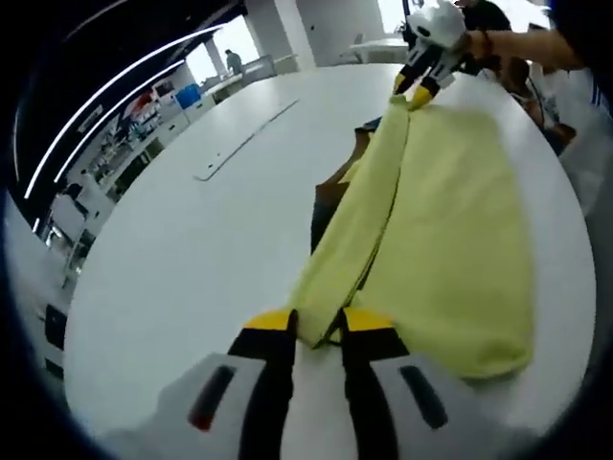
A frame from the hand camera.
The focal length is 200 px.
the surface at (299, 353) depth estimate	117 mm.
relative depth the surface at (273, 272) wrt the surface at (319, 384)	60 mm.
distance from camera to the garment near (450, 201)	146 mm.
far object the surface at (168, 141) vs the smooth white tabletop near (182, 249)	The surface at (168, 141).
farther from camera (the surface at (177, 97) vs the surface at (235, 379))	The surface at (177, 97).
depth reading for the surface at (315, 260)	141 mm.
